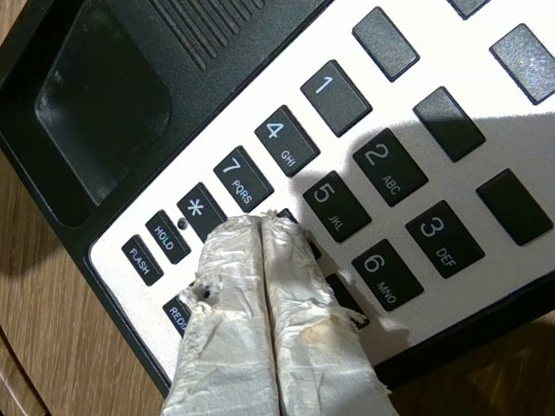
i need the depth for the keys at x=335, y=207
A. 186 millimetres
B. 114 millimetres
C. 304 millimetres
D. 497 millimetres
B. 114 millimetres
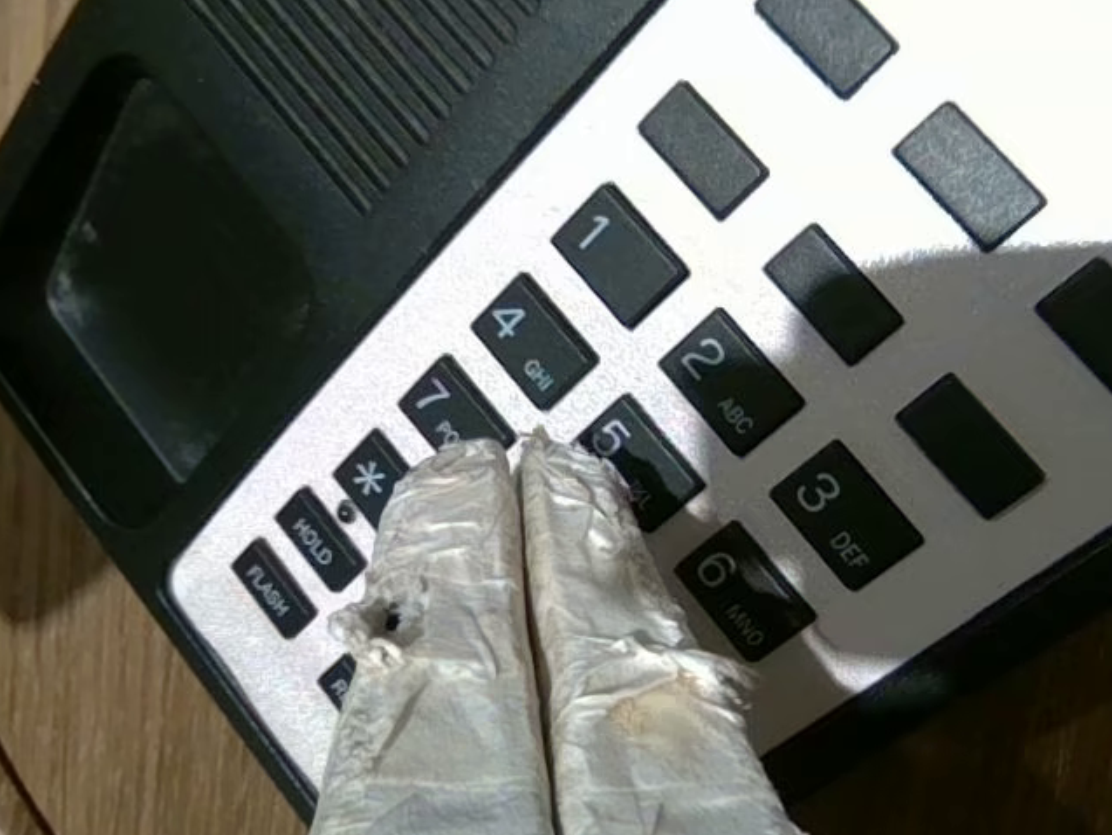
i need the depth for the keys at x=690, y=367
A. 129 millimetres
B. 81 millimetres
A. 129 millimetres
